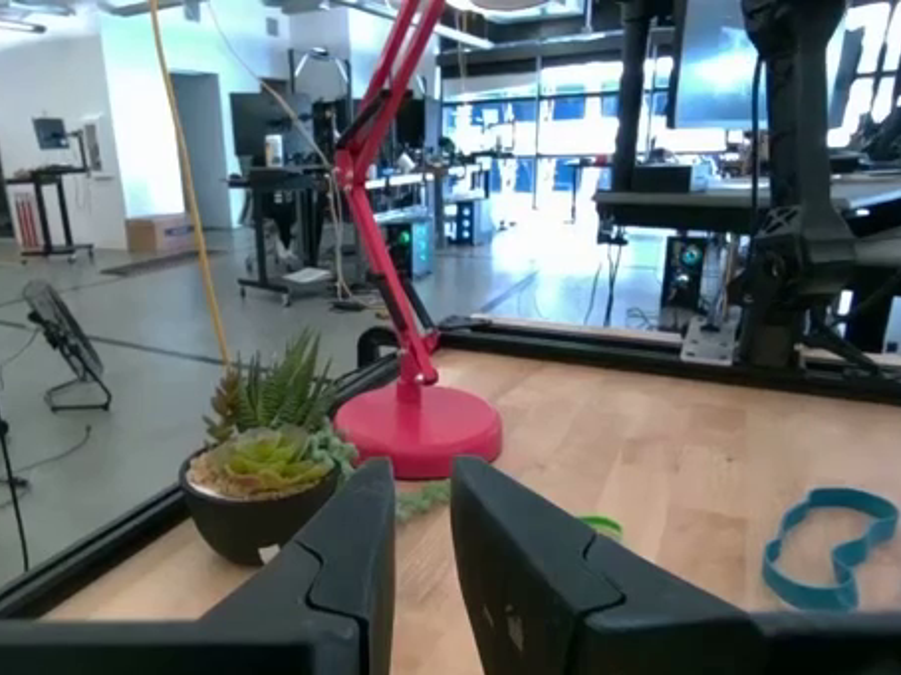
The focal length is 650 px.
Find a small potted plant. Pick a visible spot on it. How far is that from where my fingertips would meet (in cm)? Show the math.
Where the fingertips would meet: pixel (418, 476), depth ≈ 11.0 cm
Small potted plant: pixel (262, 477), depth ≈ 37.2 cm
Forward = object depth − fingertip depth = 37.2 − 11.0 = 26.2 cm
Right of the fingertips ≈ -6.5 cm
Down from the fingertips ≈ 4.6 cm
Straight-line distance = √(forward² + right² + down²) = √(26.2² + (-6.5)² + 4.6²) = 27.4 cm
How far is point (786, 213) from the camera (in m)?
0.619
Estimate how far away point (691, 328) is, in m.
0.740
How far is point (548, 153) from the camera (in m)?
4.371
